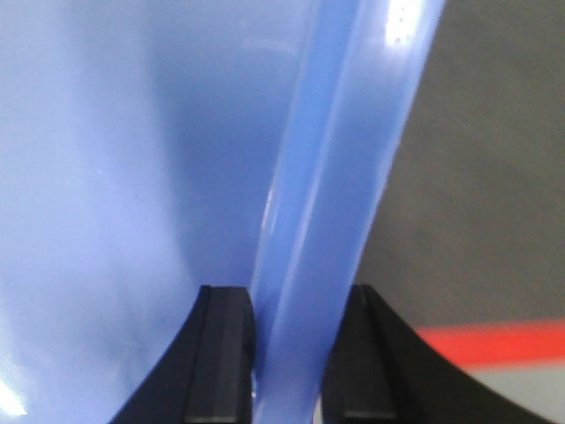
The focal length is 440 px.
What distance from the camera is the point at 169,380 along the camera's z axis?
0.072 m

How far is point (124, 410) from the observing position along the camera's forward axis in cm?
6.6

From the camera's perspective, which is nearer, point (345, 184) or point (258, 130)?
point (345, 184)

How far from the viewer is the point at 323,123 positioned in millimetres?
96

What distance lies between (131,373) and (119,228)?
0.171 feet

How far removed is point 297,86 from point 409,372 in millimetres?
80

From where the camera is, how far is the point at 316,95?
4.35 inches

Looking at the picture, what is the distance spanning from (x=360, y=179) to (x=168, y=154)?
0.065 metres

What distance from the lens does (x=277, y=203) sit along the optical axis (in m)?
0.130

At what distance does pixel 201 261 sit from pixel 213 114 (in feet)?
0.153

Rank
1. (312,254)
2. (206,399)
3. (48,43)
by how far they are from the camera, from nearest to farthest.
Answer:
1. (206,399)
2. (312,254)
3. (48,43)

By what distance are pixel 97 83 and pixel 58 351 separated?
0.086 m

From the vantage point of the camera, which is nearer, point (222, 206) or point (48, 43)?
point (48, 43)

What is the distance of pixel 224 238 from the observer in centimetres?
13.7

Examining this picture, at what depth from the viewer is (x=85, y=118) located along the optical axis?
12.3 cm

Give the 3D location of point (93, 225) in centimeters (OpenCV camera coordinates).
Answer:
(-5.7, 0.8, 13.3)

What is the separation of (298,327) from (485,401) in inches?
1.47

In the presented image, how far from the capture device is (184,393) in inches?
2.71

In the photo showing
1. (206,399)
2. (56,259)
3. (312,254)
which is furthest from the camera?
(56,259)

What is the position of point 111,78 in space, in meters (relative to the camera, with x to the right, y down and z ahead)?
(-0.046, -0.032, 0.119)

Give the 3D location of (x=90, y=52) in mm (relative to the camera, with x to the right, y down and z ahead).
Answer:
(-50, -38, 116)

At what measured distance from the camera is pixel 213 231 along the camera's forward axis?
137 mm

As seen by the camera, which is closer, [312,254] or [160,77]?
[312,254]
